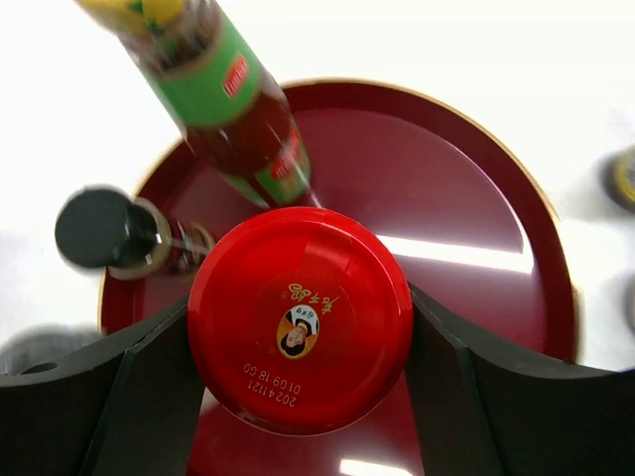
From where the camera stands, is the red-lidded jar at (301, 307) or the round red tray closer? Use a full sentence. When the red-lidded jar at (301, 307) and the round red tray are compared by distance to the camera, the closer is the red-lidded jar.
